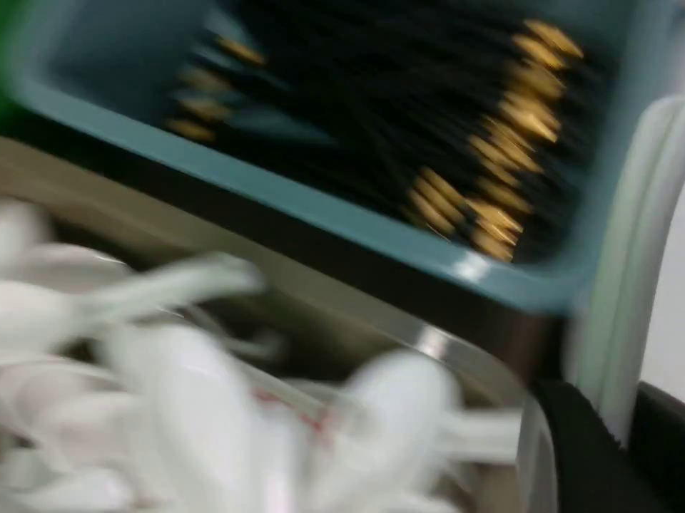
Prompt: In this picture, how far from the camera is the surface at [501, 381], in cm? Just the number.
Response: 22.6

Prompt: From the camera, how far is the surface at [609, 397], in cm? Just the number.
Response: 10.8

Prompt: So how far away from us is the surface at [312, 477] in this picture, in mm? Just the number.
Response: 213

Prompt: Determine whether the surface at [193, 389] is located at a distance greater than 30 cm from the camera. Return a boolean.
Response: False

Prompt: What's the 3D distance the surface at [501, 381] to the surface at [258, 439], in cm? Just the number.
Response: 8.6

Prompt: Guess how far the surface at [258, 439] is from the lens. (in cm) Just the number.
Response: 21.5

